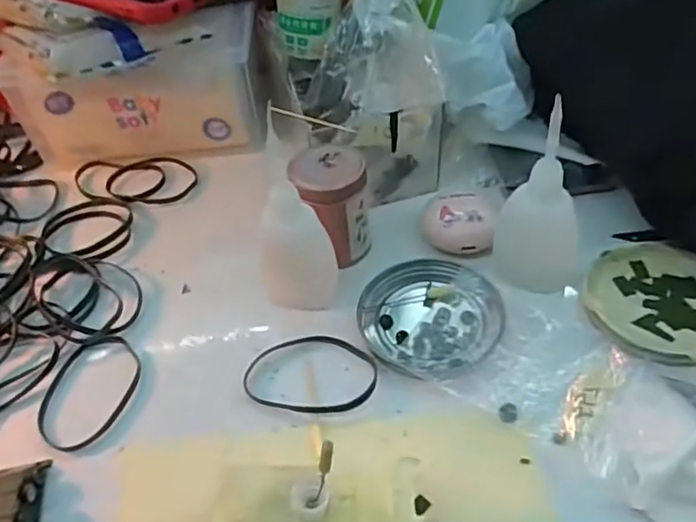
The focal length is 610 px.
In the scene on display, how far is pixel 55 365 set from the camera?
341 mm

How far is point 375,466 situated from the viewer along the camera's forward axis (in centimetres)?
25.3

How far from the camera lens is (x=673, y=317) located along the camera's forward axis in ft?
1.088

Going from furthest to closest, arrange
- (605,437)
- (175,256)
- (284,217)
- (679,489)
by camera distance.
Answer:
(175,256) → (284,217) → (605,437) → (679,489)

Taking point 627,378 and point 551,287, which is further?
point 551,287

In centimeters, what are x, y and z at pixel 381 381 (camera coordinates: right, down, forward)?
(1.7, 6.2, 31.7)

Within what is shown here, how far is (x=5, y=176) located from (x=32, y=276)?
0.455ft

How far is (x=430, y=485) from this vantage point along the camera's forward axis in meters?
0.278

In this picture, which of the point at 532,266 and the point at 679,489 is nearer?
the point at 679,489

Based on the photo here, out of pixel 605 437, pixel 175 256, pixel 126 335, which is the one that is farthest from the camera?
pixel 175 256

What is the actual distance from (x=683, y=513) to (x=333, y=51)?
31.1 centimetres

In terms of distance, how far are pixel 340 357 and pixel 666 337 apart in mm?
173

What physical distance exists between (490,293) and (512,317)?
0.066 feet

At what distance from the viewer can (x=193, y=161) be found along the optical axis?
466 millimetres

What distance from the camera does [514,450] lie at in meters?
0.284

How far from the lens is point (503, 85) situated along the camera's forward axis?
405 millimetres

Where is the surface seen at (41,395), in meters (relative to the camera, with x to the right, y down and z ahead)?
(-0.166, 0.073, 0.331)

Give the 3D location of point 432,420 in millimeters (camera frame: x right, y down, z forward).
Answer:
(42, 78, 299)

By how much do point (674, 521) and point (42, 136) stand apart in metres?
0.461

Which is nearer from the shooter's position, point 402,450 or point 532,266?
point 402,450

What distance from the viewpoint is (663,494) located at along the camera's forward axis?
25.4 cm

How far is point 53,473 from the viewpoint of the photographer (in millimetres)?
298

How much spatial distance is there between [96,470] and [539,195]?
26.0 cm
